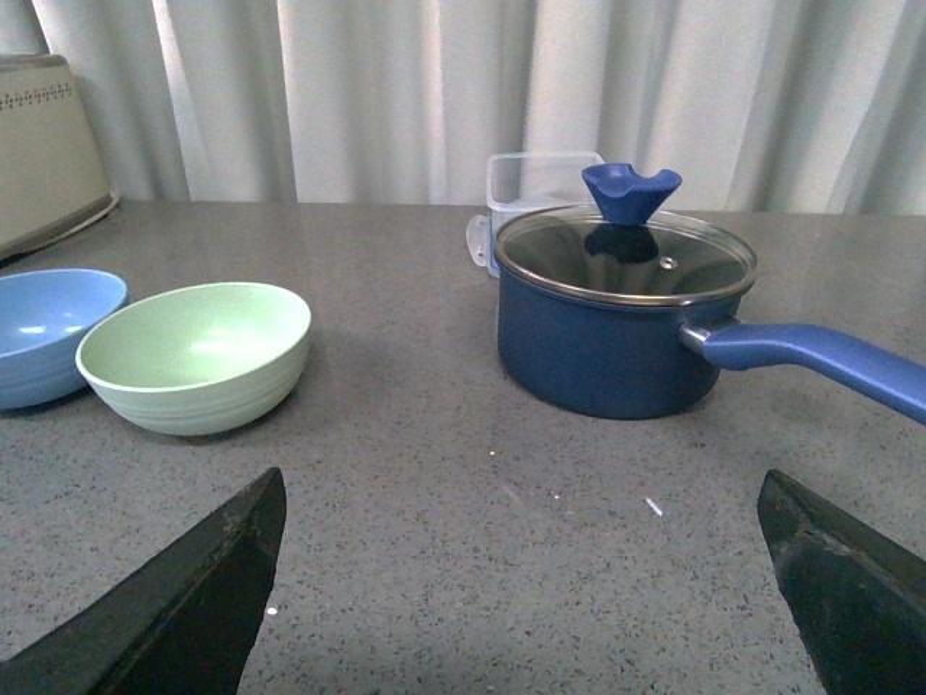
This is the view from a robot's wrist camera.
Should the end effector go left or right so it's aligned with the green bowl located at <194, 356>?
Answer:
Confirmed: left.
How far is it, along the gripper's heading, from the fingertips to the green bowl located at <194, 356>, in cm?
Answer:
27.5 centimetres from the fingertips.
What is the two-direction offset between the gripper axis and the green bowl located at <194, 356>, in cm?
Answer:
The in-plane displacement from the gripper axis to the green bowl located at <194, 356> amounts to 20.0 centimetres to the left and 13.6 centimetres down.
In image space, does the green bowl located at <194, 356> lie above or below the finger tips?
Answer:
In the photo, the green bowl located at <194, 356> is above the finger tips.
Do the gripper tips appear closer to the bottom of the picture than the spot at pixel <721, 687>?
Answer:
No.
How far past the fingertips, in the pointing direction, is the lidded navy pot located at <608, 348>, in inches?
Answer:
Roughly 8.6 inches ahead of the tips.
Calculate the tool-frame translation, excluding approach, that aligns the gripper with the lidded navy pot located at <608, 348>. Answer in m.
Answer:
You'd move 0.076 metres to the right and 0.097 metres down.
